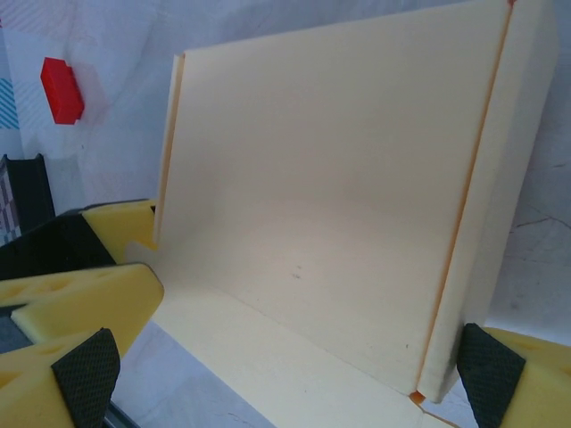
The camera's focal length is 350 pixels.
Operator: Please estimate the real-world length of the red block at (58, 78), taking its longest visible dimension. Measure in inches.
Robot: 3
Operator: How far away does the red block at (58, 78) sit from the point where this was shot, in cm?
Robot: 37
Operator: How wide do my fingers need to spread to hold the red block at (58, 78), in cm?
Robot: 3
